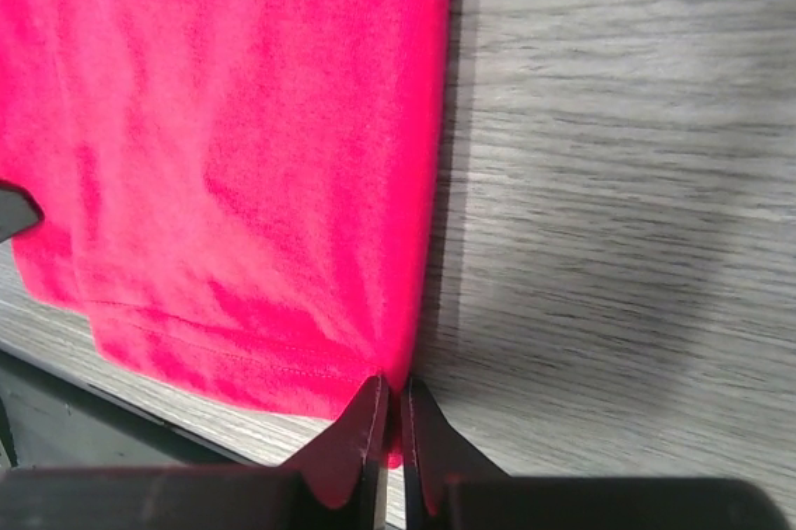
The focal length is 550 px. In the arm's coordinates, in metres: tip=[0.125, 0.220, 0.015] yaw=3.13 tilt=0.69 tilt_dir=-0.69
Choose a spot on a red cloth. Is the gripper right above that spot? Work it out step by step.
Red cloth: at (222, 150)
Going straight down, the gripper lands at: (395, 392)
Offset right in the image ≈ -0.053 m
Offset up in the image ≈ 0.059 m
Image right, in the arm's axes = (cos(yaw), sin(yaw)) = (cos(3.13), sin(3.13)) = (-1.000, 0.012)
Image up, in the arm's axes = (-sin(yaw), cos(yaw)) = (-0.012, -1.000)
Move = offset right · image right + offset up · image up = -0.053 · (-1.000, 0.012) + 0.059 · (-0.012, -1.000) = (0.052, -0.060) m
Goal = tip + move = (0.125, 0.220) + (0.052, -0.060) = (0.177, 0.160) m
Distance to move = √(0.052² + (-0.060)²) = 0.079 m
Lined up (within 0.02 m)? 0.079 ≥ 0.02, so no
